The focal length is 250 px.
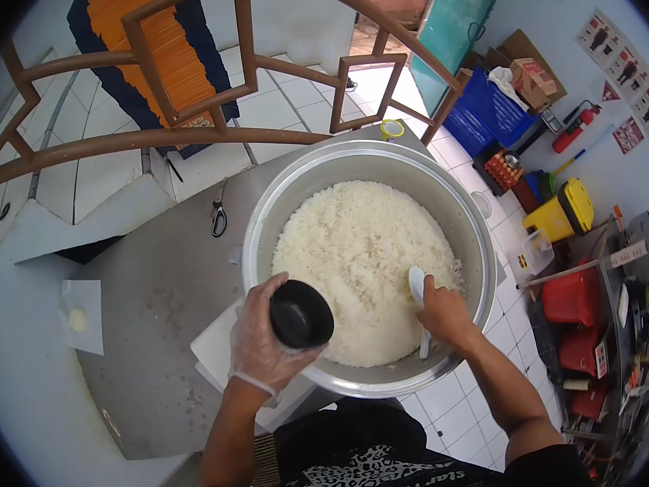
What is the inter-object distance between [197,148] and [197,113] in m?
0.27

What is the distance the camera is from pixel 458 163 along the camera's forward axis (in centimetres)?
187.9

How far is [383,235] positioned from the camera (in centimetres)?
52.4

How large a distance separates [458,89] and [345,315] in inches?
41.20

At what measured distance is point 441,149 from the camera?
6.328 feet

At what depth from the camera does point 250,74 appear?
47.6 centimetres

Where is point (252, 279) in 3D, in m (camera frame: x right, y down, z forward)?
(-0.120, 0.060, 0.399)

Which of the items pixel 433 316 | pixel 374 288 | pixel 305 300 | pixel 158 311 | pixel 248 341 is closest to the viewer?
pixel 248 341

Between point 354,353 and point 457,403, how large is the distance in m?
1.46

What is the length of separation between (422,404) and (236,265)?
1512 mm

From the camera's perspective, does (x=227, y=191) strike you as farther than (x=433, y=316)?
Yes

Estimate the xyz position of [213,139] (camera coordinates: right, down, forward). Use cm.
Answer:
(-30.5, -28.0, 58.7)

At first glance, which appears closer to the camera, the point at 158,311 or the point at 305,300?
the point at 305,300

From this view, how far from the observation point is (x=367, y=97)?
6.829 feet

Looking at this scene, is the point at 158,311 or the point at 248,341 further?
the point at 158,311

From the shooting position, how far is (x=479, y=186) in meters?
1.82

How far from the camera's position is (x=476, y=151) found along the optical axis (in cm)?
181.4

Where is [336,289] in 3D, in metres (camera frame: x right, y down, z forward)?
(0.025, 0.094, 0.511)

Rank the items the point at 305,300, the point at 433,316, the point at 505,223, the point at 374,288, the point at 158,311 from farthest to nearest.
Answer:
the point at 505,223
the point at 158,311
the point at 374,288
the point at 433,316
the point at 305,300

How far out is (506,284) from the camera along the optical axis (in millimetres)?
1512

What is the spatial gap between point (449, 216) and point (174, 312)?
0.75m

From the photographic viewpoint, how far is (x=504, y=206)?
172.4 cm

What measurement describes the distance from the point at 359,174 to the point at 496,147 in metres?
2.02
